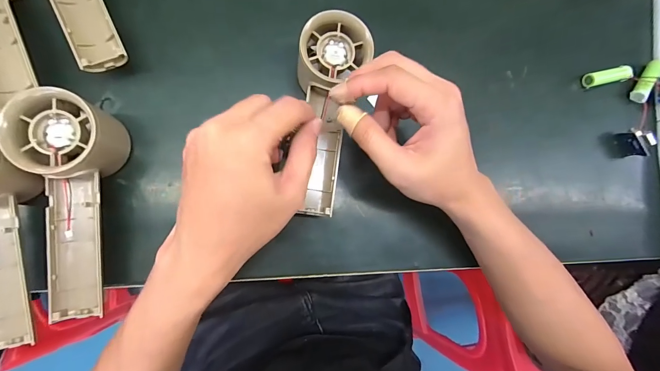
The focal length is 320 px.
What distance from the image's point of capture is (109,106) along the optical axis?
0.263 m

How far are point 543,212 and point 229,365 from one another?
431 mm

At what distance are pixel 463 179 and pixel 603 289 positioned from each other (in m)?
0.465

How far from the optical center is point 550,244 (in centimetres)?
33.4

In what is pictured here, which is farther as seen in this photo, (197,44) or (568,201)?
(568,201)

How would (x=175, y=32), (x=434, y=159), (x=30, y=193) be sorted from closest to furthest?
(x=434, y=159), (x=30, y=193), (x=175, y=32)

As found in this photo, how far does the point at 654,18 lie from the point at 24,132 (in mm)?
617

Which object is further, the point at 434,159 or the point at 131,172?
the point at 131,172

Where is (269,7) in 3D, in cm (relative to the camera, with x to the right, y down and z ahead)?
(-5.6, -16.5, 29.2)

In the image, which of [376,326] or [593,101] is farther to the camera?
[376,326]

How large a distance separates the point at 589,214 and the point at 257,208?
34.5 centimetres

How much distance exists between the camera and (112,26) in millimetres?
240

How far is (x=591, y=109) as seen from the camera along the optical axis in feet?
1.148

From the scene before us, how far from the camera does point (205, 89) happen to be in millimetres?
288

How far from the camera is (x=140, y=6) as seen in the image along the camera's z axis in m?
0.270

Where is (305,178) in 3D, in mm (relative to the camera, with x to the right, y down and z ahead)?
(-16, -5, 208)

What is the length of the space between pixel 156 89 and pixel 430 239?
28.6cm

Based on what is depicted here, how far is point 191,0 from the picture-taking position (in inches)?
11.05

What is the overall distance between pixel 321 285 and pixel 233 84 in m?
0.295

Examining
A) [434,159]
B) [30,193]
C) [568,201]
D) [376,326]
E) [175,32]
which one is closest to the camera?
[434,159]

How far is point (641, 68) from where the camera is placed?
0.353 m

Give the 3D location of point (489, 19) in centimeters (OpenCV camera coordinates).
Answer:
(17.2, -18.0, 34.1)

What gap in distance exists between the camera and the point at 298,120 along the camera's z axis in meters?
0.200
